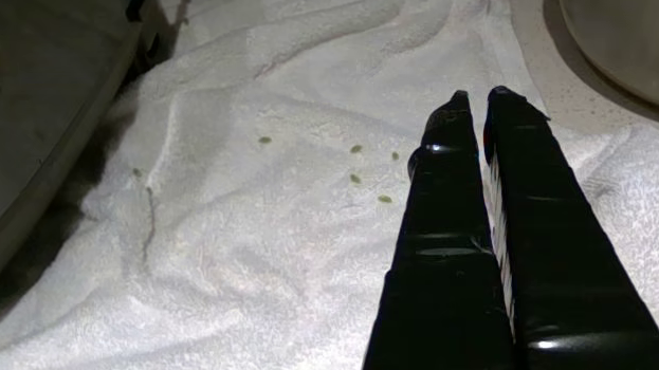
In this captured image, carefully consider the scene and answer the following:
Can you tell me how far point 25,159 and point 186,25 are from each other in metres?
0.22

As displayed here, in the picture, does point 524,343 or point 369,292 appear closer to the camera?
point 524,343

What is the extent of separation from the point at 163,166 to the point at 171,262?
0.08m

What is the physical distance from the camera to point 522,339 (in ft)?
0.26

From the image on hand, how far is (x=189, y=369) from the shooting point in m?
0.35

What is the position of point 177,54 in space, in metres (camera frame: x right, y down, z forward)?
(-0.110, -0.097, 0.522)

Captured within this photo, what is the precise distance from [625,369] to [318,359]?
0.925 feet

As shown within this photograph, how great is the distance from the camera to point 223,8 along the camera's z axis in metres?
0.56

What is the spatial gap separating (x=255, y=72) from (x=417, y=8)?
13.8cm

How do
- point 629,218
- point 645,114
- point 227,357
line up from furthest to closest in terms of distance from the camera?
point 645,114
point 227,357
point 629,218

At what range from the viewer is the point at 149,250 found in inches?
15.81

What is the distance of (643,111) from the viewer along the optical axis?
0.45 meters

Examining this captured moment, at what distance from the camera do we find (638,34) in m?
0.40

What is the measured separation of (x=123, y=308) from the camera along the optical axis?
1.240 feet

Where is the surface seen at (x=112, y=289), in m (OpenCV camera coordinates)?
(-0.112, 0.054, 0.386)

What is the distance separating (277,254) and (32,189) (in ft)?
0.42

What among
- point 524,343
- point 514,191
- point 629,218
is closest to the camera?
point 524,343

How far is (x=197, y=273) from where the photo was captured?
0.39 metres

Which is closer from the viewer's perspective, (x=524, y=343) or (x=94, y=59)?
(x=524, y=343)

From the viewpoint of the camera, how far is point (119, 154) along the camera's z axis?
1.499 ft

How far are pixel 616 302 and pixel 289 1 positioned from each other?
501mm

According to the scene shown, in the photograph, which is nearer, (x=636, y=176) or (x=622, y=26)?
(x=636, y=176)

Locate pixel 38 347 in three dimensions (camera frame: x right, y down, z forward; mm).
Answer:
(-141, 79, 367)
